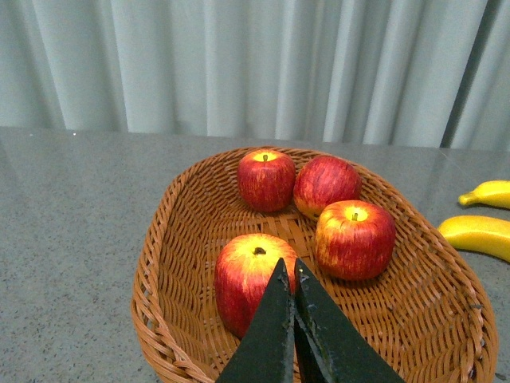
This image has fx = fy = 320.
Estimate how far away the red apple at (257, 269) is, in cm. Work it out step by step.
Physical span ≈ 6.9 cm
Edges: (217, 305), (288, 243)
Span in the image = √((288 - 217)² + (305 - 243)²) = 94 px
Distance = focal length · physical span / span in the image = 320 · 6.9 / 94 = 23.5 cm
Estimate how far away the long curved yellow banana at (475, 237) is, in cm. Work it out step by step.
Physical span ≈ 4.0 cm
Edges: (472, 250), (481, 216)
Span in the image = √((481 - 472)² + (250 - 216)²) = 35 px
Distance = focal length · physical span / span in the image = 320 · 4.0 / 35 = 36.6 cm
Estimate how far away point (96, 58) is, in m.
0.63
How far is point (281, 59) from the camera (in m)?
0.59
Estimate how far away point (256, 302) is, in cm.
21.0
